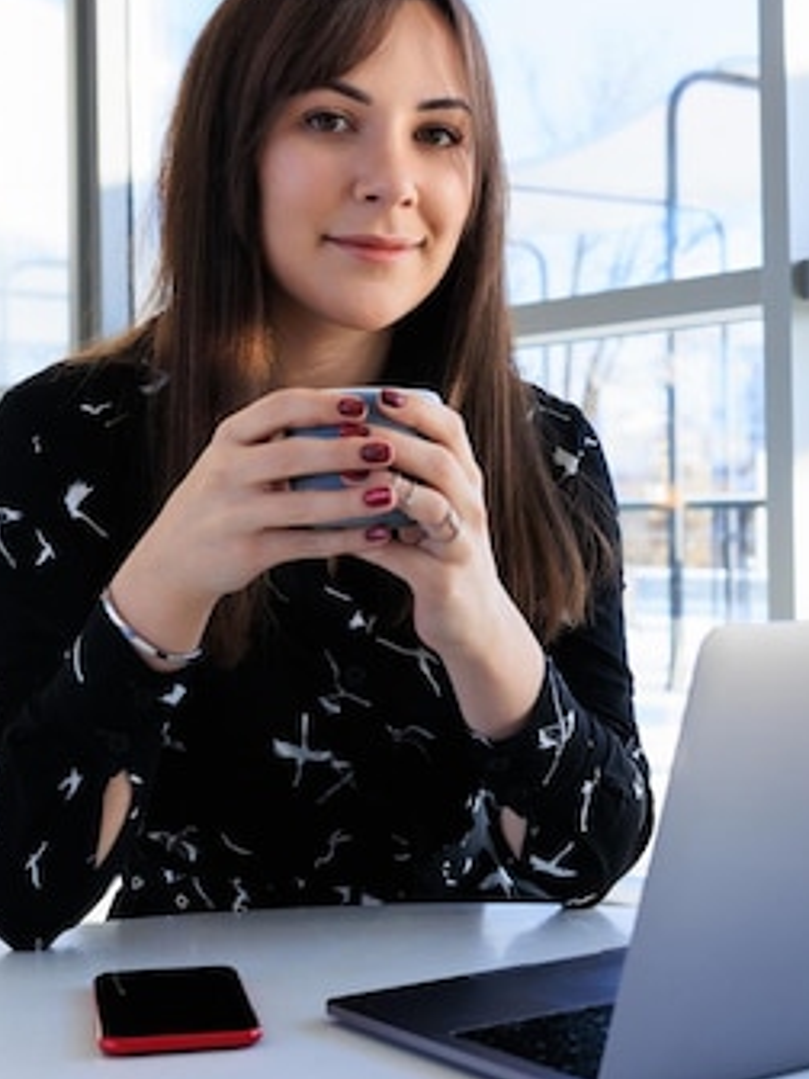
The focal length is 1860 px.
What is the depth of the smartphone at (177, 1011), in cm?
99.6
